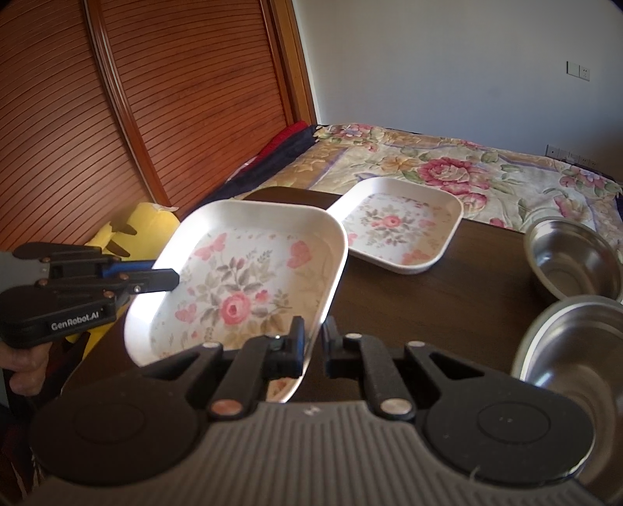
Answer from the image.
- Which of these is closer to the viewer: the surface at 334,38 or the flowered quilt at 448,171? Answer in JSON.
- {"result": "flowered quilt at 448,171"}
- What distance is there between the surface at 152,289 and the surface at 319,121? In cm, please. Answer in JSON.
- {"result_cm": 215.0}
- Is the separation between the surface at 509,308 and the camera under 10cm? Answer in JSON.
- {"result": false}
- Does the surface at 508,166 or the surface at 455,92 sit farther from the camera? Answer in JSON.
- {"result": "surface at 455,92"}
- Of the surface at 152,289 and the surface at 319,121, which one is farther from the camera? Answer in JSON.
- {"result": "surface at 319,121"}
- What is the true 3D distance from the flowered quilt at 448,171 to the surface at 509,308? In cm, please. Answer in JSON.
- {"result_cm": 79.2}
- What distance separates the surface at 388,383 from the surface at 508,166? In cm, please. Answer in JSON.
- {"result_cm": 111.9}
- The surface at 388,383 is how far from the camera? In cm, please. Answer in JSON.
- {"result_cm": 6.3}
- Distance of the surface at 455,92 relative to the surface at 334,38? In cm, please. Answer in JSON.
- {"result_cm": 86.6}
